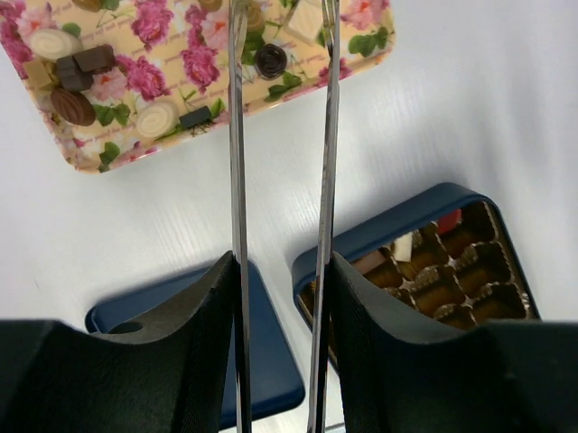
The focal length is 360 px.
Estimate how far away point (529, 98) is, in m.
0.310
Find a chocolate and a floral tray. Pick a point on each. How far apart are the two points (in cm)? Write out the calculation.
Chocolate: pixel (73, 105), depth ≈ 28.7 cm
Floral tray: pixel (169, 44), depth ≈ 28.8 cm
Gap across the image ≈ 9.3 cm
Depth gap = 28.8 - 28.7 = 0.1 cm
Total distance = √(gap across the image² + depth gap²) = √(9.3² + 0.1²) = 9.3 cm
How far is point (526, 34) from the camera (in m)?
0.296
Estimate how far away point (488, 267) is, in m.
0.329
